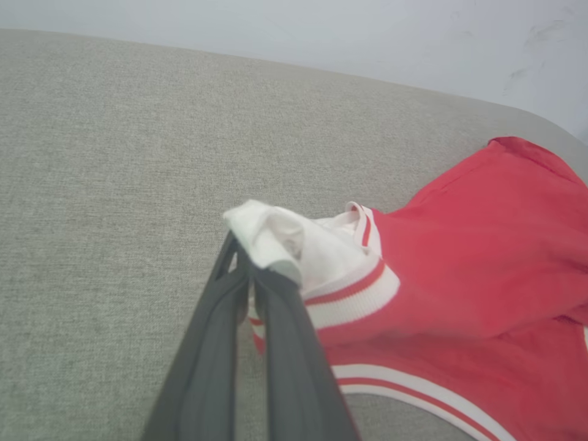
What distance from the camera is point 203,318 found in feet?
0.218

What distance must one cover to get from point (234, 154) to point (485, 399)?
0.777ft

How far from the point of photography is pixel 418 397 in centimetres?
17.9

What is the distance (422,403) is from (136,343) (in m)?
0.161

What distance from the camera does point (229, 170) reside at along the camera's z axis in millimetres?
230

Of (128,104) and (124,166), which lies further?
(128,104)

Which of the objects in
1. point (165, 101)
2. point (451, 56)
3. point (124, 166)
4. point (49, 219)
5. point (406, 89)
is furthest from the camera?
point (451, 56)

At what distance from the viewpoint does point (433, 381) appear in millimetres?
186

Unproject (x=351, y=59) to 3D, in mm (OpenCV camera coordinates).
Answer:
(117, -333, 617)

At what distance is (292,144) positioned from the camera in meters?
0.274

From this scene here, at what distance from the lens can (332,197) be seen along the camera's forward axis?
0.802 feet

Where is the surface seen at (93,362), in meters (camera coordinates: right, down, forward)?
(-0.095, 0.068, 0.132)

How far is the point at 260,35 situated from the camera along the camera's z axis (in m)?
0.540

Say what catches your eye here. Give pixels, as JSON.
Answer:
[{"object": "white sleeve", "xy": [301, 245]}]

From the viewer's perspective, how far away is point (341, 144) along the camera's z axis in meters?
0.294

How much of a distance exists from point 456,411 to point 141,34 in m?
0.650

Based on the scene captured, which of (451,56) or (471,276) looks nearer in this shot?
(471,276)

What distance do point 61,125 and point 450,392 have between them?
12.79 inches
